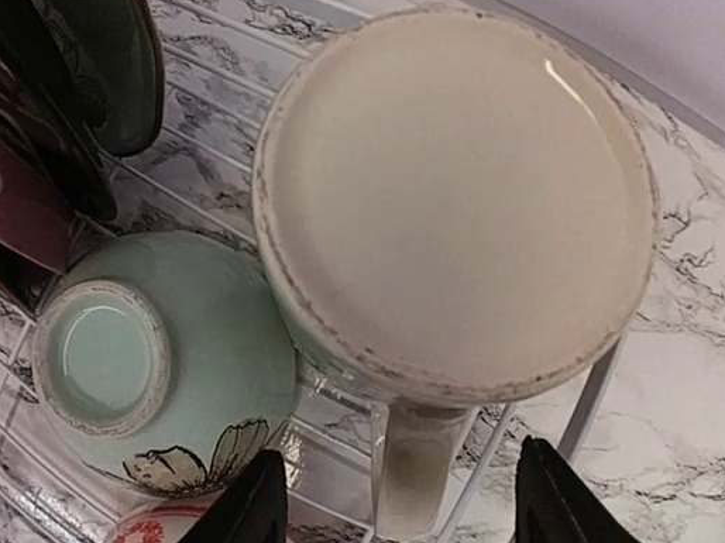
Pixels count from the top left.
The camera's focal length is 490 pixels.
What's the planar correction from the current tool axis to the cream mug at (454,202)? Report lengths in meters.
Move 0.009 meters to the right and 0.057 meters up.
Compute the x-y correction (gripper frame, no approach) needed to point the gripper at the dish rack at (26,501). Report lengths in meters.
In gripper coordinates, pointing the fingers straight at the dish rack at (26,501) calls for a shift of 0.201 meters to the left and 0.128 meters down.
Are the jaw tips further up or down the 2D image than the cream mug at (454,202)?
The jaw tips are further down in the 2D image.
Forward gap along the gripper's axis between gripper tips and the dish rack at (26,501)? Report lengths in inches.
About 1.5 inches, forward only.
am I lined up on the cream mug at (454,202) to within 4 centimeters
no
